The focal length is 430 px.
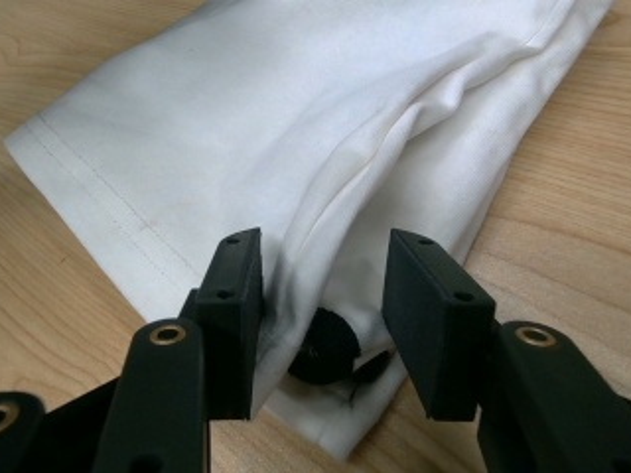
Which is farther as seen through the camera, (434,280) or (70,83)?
(70,83)

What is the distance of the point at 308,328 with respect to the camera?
92mm

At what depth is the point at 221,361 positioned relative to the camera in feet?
0.233

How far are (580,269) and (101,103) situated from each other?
19.2 centimetres

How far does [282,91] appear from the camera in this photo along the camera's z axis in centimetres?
16.8

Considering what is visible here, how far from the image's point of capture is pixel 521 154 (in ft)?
0.418

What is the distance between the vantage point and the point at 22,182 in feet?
0.639

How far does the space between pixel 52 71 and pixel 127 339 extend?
215mm

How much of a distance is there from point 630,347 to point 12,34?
0.413 metres

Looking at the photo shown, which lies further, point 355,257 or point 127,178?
point 127,178

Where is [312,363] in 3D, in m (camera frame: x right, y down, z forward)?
(-0.001, 0.027, 0.090)

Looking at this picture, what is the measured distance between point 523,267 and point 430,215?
30 millimetres

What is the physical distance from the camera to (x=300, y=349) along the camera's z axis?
91 millimetres

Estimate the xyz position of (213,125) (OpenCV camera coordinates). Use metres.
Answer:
(-0.041, -0.044, 0.168)

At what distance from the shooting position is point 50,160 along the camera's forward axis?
0.579ft

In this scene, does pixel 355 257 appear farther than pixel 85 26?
No

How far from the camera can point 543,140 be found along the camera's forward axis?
0.447 ft
